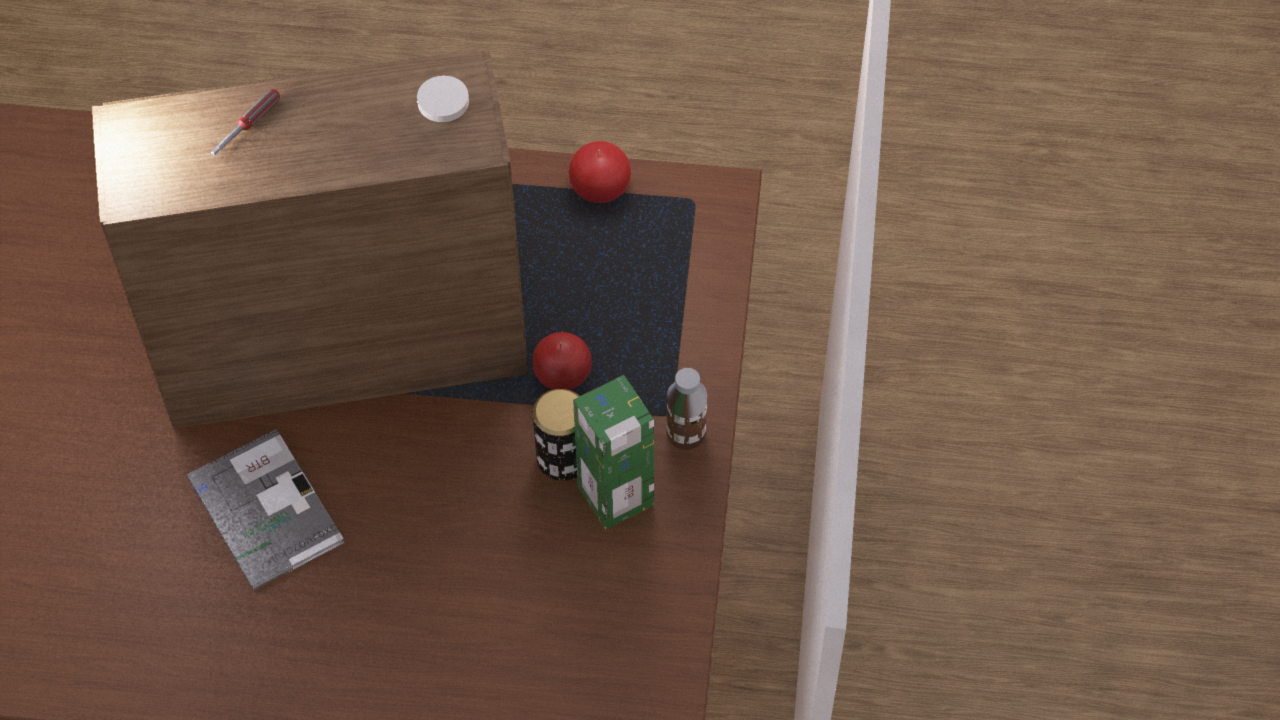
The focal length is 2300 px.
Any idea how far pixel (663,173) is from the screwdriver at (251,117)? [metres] 0.71 m
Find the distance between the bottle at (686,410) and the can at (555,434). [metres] 0.17 m
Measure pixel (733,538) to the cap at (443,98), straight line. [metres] 1.15 m
